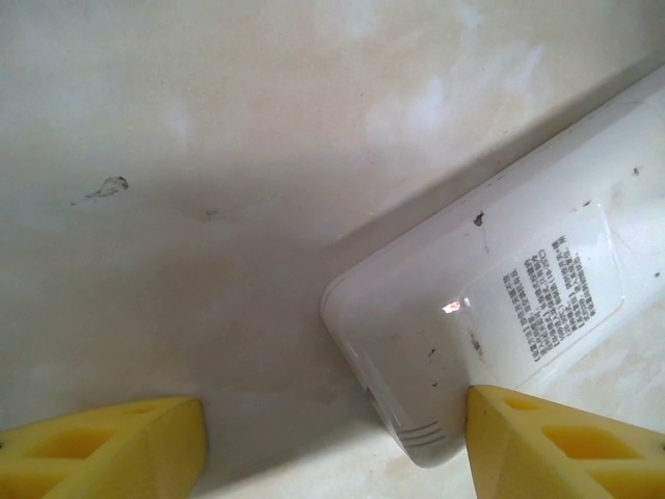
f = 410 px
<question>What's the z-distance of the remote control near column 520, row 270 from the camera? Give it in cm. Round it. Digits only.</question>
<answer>9</answer>
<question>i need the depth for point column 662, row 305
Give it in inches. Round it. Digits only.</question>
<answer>5</answer>
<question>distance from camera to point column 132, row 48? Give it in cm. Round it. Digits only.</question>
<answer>7</answer>
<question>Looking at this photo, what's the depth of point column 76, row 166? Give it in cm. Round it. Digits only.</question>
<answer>7</answer>
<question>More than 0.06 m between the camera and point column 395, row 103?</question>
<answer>Yep</answer>
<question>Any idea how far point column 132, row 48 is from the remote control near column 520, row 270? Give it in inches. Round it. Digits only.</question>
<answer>3</answer>
